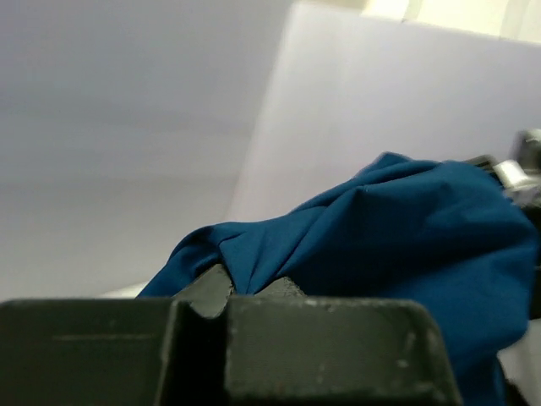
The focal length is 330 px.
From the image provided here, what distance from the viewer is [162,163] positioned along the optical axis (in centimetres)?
88.6

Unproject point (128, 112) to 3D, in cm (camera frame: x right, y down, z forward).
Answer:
(-30.9, -21.3, 75.4)

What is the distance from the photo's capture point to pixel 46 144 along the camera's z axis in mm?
658

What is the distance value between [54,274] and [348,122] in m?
0.883

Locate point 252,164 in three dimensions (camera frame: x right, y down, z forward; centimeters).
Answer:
(-4.0, -14.2, 113.0)

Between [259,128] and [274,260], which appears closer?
[274,260]

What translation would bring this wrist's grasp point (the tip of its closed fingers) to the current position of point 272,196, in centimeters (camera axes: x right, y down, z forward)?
(3.3, -4.8, 94.3)

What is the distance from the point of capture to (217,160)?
102.6cm

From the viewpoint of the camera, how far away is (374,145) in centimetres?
95.6

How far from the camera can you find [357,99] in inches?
37.48

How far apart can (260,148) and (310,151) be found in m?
0.175

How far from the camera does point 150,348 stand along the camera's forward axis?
0.033m

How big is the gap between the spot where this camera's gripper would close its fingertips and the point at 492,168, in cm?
36.3

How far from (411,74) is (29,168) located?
951 mm

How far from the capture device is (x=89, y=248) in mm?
845

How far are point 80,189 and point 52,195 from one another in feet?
0.191

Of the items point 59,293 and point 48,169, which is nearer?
point 48,169

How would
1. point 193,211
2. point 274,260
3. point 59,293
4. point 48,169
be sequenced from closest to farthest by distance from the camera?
point 274,260
point 48,169
point 59,293
point 193,211

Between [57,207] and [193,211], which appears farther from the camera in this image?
[193,211]

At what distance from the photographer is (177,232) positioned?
1050mm

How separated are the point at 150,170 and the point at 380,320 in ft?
2.939

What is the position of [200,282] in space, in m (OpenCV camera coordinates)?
(-0.018, 0.021, 0.092)

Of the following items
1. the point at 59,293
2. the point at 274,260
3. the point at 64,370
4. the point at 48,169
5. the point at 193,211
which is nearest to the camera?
the point at 64,370

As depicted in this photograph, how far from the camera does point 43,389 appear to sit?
0.029 meters

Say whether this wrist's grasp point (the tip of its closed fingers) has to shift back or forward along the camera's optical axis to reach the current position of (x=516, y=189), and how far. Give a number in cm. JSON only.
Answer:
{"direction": "forward", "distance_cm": 21.7}

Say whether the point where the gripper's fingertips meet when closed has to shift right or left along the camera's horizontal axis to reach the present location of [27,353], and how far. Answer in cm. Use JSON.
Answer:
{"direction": "left", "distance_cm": 1.7}
